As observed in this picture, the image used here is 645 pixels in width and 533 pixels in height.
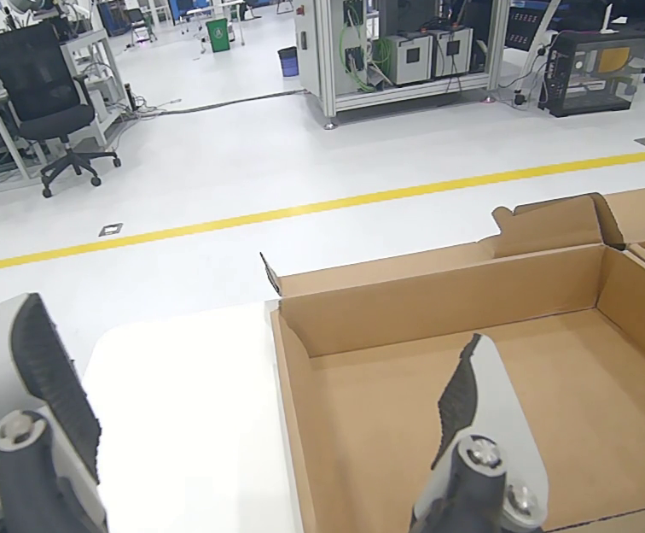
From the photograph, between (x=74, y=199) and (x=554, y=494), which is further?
(x=74, y=199)

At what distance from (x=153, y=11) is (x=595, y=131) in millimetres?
5800

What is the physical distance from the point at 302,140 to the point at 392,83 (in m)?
0.77

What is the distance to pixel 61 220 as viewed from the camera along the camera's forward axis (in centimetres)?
232.1

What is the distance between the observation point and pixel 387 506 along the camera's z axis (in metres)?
0.28

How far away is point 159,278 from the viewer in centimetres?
175.6

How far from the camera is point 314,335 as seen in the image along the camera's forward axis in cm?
39.6

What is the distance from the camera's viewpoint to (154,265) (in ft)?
6.02

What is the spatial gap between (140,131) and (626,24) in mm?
3661

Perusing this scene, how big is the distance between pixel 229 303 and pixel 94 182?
5.922ft

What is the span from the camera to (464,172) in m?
2.32

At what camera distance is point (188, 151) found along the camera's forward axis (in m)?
3.00

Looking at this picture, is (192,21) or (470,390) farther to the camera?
(192,21)

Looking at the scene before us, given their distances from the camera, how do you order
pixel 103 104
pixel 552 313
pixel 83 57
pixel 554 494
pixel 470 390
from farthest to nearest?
pixel 103 104 → pixel 83 57 → pixel 552 313 → pixel 554 494 → pixel 470 390

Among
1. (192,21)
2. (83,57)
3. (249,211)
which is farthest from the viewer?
(192,21)

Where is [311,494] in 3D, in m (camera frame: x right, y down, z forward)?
(-0.005, 0.130, 0.222)

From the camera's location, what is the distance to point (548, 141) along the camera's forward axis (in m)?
2.54

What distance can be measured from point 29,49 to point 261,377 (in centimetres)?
319.7

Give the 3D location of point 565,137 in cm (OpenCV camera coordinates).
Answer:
(135.3, -71.4, 256.8)

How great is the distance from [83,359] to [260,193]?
1.32m

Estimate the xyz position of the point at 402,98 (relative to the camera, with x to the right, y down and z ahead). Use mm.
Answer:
(539, -1151, 3066)

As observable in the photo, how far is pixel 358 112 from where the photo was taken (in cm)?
321.3
